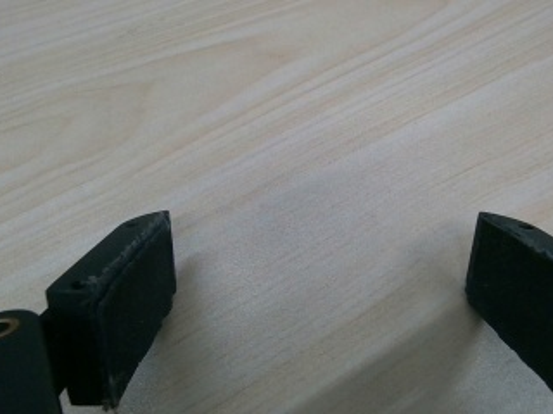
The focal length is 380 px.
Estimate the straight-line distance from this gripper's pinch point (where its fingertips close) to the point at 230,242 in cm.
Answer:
2.8

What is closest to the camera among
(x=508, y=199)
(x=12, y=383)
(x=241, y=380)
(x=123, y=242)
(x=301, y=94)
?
(x=12, y=383)

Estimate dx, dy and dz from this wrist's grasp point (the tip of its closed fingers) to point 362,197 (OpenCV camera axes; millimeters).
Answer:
(15, -11, 9)

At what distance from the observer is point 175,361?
4.04 inches

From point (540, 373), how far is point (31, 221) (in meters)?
0.14

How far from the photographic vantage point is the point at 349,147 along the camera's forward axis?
0.429 ft

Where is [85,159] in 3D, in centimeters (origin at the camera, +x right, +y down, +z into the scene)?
(-6.6, -1.7, 13.2)

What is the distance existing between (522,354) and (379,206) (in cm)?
5.7

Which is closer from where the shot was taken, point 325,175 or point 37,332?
point 37,332

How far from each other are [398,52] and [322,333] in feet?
0.38

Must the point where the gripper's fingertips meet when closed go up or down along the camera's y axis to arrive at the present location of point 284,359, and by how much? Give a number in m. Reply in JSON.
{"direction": "down", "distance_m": 0.034}

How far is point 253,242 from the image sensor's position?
11.7 centimetres

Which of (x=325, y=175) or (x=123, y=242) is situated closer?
(x=123, y=242)

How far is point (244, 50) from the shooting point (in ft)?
0.50

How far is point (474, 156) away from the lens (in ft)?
0.42

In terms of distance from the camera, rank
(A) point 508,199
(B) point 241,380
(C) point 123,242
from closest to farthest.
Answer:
(C) point 123,242, (B) point 241,380, (A) point 508,199

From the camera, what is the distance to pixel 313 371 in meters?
0.10

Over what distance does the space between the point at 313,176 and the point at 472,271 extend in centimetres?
5.6

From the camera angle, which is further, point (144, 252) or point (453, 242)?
point (453, 242)

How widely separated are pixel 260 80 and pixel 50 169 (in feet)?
0.27

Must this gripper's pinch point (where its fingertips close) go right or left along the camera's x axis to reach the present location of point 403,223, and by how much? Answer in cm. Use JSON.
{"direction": "right", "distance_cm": 2.7}

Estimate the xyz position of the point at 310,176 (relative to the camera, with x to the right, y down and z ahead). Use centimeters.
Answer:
(1.1, -1.0, 12.6)

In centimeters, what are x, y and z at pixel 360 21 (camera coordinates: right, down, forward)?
(3.6, -8.0, 15.9)

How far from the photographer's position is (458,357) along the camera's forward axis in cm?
10.0

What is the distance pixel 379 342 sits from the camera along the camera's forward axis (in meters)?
0.10

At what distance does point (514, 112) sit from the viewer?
13.5 cm
